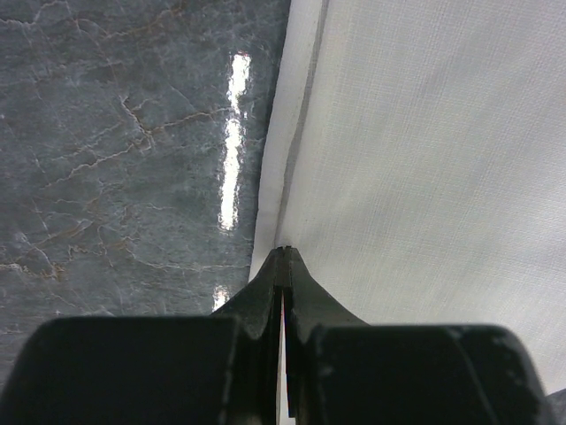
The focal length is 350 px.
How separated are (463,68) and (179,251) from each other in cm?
13.8

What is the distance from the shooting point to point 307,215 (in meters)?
0.150

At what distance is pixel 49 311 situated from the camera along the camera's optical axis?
181mm

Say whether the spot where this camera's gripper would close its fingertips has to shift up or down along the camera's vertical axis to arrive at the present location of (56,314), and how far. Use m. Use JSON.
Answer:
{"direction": "down", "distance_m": 0.035}

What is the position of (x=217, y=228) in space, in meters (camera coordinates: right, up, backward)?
(-0.031, -0.007, -0.155)

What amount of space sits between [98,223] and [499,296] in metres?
0.193

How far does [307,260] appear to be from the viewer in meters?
0.161

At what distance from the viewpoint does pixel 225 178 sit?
144 mm

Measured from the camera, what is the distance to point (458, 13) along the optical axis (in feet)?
0.378

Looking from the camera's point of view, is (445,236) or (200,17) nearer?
(200,17)

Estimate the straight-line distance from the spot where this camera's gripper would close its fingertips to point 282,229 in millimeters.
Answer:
12

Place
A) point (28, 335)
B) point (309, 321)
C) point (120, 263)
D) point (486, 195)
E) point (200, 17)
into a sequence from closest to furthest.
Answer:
point (309, 321)
point (200, 17)
point (486, 195)
point (120, 263)
point (28, 335)

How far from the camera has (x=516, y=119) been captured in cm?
13.0

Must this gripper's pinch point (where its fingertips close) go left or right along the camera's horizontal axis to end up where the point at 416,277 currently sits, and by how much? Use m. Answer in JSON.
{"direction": "right", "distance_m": 0.063}

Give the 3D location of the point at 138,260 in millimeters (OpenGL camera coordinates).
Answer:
(-71, -22, -165)

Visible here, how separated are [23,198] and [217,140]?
0.093 m

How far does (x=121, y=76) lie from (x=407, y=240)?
134 millimetres

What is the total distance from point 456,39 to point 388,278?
4.06 inches

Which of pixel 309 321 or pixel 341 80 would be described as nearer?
pixel 309 321

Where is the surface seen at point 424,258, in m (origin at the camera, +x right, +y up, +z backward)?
(0.063, -0.020, -0.160)

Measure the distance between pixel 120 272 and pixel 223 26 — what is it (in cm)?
12.1

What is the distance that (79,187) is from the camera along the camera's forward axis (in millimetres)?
148

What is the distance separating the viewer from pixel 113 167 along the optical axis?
0.144 m

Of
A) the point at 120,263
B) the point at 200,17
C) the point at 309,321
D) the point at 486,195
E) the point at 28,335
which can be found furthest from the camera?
the point at 28,335

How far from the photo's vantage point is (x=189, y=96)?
0.426ft

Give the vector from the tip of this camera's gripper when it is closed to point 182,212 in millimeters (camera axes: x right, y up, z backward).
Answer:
(-45, 19, -3)

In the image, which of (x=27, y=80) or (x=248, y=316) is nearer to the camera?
(x=248, y=316)
